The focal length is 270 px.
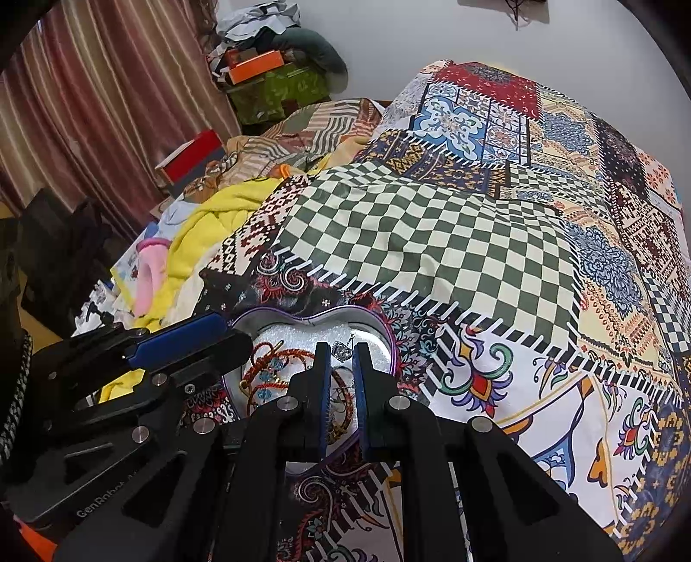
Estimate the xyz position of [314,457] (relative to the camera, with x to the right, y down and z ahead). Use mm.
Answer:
(-6, 49, 66)

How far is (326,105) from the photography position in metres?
0.840

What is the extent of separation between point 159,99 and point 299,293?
167.8cm

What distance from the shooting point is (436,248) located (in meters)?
0.178

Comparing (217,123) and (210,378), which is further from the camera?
(217,123)

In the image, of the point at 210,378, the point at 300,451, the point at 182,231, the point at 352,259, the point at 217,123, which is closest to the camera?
the point at 300,451

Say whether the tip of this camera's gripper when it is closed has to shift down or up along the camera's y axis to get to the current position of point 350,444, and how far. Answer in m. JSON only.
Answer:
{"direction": "down", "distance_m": 0.042}

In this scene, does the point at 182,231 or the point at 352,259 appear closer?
the point at 352,259

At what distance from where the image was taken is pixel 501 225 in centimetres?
17.6

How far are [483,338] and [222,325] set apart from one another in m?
0.146

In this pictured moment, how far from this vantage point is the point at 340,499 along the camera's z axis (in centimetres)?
11.9

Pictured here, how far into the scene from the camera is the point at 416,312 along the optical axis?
16.7cm

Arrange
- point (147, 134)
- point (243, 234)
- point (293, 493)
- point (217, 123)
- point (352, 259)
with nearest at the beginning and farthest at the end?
point (293, 493), point (352, 259), point (243, 234), point (147, 134), point (217, 123)

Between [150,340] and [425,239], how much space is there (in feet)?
0.608

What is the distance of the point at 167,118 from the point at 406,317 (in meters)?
1.717

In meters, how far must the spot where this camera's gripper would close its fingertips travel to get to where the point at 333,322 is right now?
0.030

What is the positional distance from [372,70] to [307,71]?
360 mm

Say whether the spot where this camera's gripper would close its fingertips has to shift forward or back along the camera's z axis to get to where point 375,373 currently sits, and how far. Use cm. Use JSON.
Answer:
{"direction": "back", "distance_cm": 3.3}

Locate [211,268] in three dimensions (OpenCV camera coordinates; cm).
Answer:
(-12.3, -1.7, 24.2)

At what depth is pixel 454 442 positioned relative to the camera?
63mm

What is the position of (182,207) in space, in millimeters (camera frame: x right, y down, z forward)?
(-422, -215, 621)

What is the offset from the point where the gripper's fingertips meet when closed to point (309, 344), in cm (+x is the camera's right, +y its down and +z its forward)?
(-1.7, -0.2, 2.3)

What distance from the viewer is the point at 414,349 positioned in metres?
0.158

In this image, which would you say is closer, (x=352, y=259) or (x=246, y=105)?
(x=352, y=259)

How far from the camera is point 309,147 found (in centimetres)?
76.2

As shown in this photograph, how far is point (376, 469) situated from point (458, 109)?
1.710 feet

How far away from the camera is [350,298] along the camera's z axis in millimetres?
194
